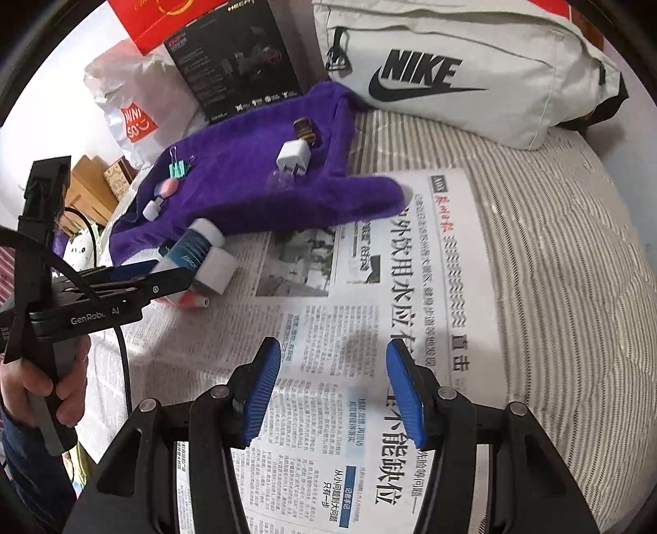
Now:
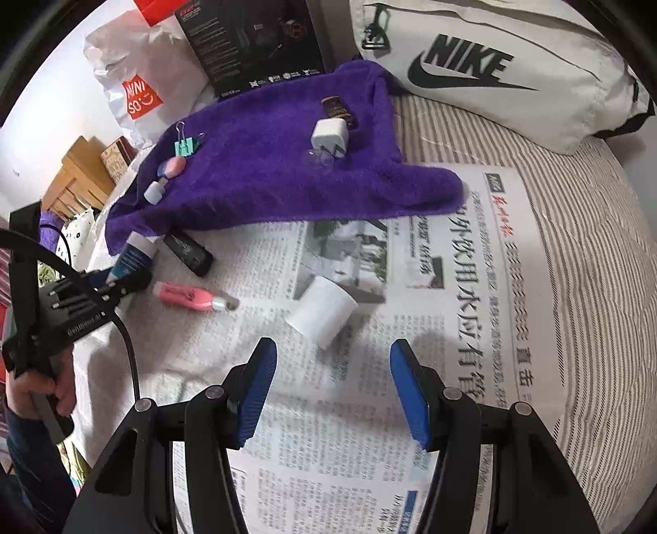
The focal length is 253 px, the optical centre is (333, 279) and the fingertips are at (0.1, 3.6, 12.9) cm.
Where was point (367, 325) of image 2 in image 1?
[311, 315]
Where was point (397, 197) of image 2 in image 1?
[341, 206]
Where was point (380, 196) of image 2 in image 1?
[327, 207]
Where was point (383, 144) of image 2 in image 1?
[330, 161]
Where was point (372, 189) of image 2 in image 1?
[319, 202]
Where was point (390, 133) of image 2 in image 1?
[339, 150]
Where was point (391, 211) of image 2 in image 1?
[341, 218]
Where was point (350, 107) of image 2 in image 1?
[317, 127]
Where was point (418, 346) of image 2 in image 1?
[353, 332]
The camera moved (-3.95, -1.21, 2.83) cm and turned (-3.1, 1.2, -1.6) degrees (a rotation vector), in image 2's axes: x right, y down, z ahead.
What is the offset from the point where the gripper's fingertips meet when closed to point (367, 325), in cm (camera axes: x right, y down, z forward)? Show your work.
Same point in image 1: (311, 315)
Lens distortion: small
Without the rotation = (311, 315) rotated by (3.1, -1.2, 1.6) degrees = (305, 300)
Shift in x = 305 − 367 = -62 px
Pixels from centre = 305 − 333 = -28 px
Depth = (focal length × move right − pixels from centre × move ahead) ÷ shift = (253 × (-3.95) − (-28) × 2.83) ÷ (-62) = (-999.35 − (-79.24)) ÷ (-62) = -920.11 ÷ (-62) = 14.8 cm
Right of the camera = (x − centre x) × depth ÷ focal length = (367 − 333) × 14.8 ÷ 253 = 2.0 cm
Down from the camera = (y − centre y) × depth ÷ focal length = (325 − 279) × 14.8 ÷ 253 = 2.7 cm
From the fingertips = (right, down, depth) − fingertips = (2.0, 2.7, 14.8) − (0.1, 3.6, 12.9) = (1.9, -0.9, 1.9) cm
Between the fingers? no
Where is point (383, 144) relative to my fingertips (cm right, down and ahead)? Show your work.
Same point in image 1: (330, 161)
Lens distortion: too large to triangulate
Estimated depth ≈ 16.0 cm
Right of the camera ≈ 3.6 cm
Down from the camera ≈ -9.7 cm
From the fingertips = (right, down, depth) − fingertips = (3.6, -9.7, 16.0) − (0.1, 3.6, 12.9) = (3.5, -13.3, 3.1) cm
Between the fingers? no
